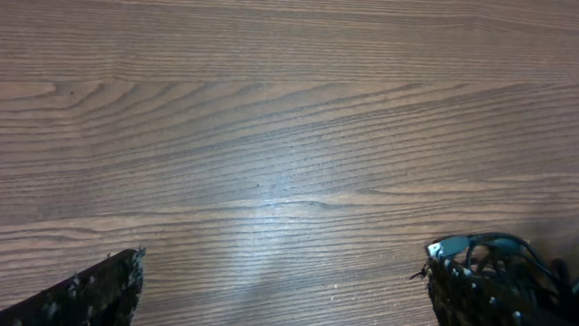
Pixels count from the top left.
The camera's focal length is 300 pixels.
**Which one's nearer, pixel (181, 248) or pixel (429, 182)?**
pixel (181, 248)

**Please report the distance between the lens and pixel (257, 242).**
approx. 263mm

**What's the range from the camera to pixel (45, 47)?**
approx. 270mm

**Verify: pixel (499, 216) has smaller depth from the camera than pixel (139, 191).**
no

